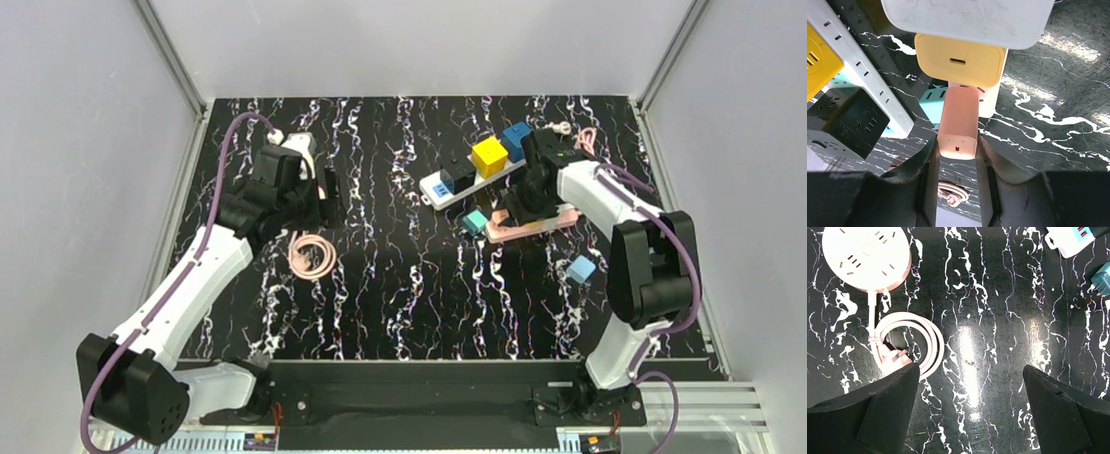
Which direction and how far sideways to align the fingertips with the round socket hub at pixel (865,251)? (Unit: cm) Approximately 13.5cm to the left.
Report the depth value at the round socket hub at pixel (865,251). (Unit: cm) About 25.1cm.
